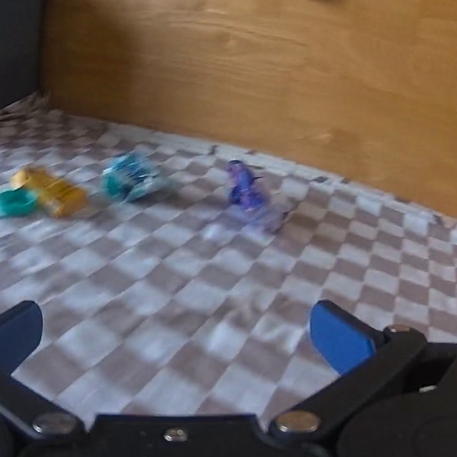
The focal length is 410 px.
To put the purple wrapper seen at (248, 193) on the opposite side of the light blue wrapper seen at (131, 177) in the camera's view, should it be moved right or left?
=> left
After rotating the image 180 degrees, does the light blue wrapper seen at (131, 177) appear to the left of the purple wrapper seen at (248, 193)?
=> no
